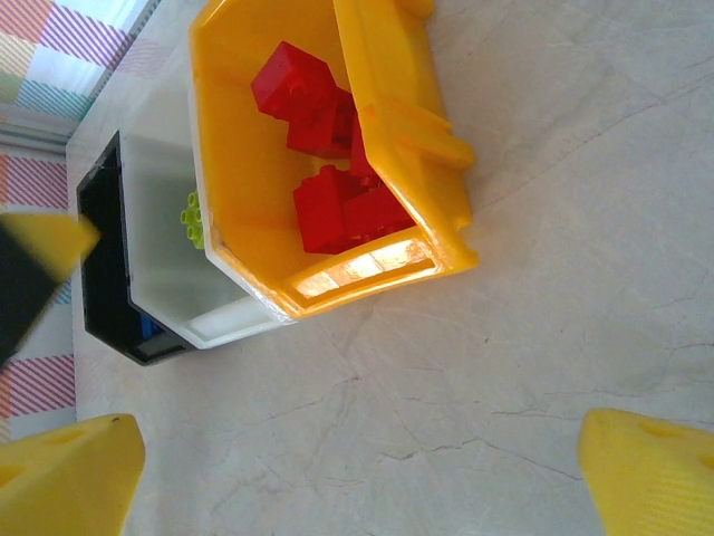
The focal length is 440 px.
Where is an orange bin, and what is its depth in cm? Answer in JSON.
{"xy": [373, 41], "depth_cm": 18.8}
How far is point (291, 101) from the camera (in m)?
0.23
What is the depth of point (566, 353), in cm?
18.5
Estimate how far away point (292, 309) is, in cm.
24.8
